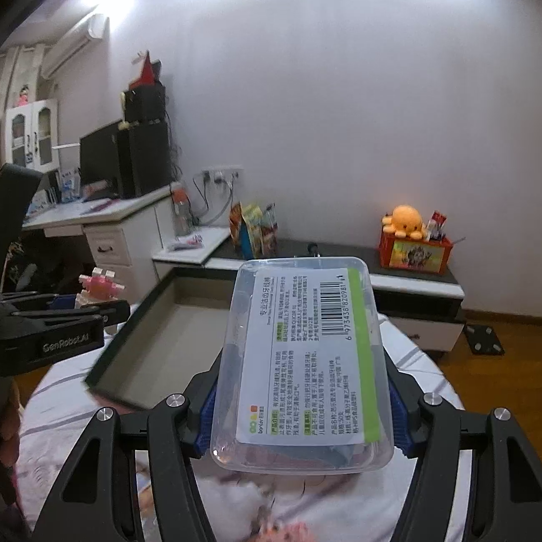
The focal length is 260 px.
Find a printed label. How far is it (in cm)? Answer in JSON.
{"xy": [307, 390], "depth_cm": 8.2}
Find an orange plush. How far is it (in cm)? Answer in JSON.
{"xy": [405, 222], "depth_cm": 101.9}
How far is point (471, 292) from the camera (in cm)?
134.0
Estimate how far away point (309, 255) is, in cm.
117.4
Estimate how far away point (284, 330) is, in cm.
9.7
